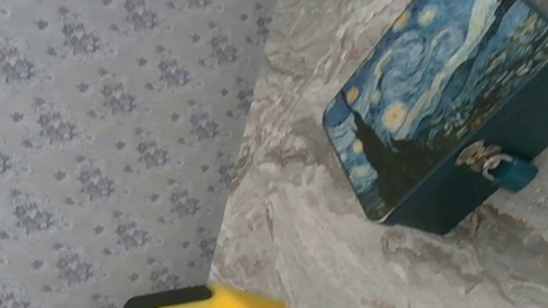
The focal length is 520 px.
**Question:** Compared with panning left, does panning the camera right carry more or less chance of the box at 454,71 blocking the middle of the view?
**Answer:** more

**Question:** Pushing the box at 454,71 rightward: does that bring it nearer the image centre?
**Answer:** no

